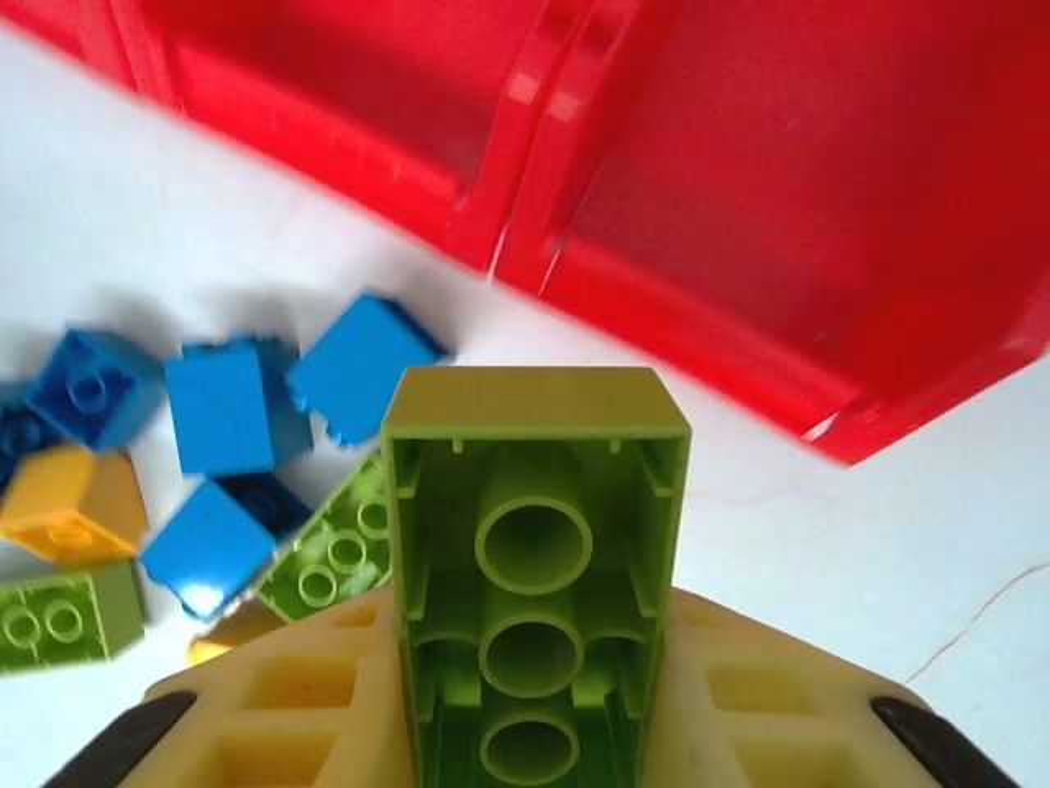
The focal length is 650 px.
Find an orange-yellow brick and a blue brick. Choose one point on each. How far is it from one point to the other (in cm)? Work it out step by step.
Orange-yellow brick: at (74, 509), depth ~ 20.9 cm
Blue brick: at (238, 422), depth ~ 20.1 cm
Difference across the image ~ 6.5 cm
Depth difference = 20.9 - 20.1 = 0.8 cm
Distance = sqrt(difference across the image**2 + depth difference**2) = sqrt(6.5**2 + 0.8**2) = 6.5 cm
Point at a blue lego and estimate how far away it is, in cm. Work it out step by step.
Position in the image: (227, 529)
Edges: (184, 502), (258, 569)
Span in the image = sqrt((258 - 184)**2 + (569 - 502)**2) = 100 px
Real span ~ 3.2 cm
Distance from the camera = focal length * real span / span in the image = 650 * 3.2 / 100 = 20.8 cm
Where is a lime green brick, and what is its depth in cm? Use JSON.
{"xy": [337, 558], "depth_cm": 21.3}
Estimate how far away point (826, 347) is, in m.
0.211
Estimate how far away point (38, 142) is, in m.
0.232
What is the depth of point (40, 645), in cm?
22.6
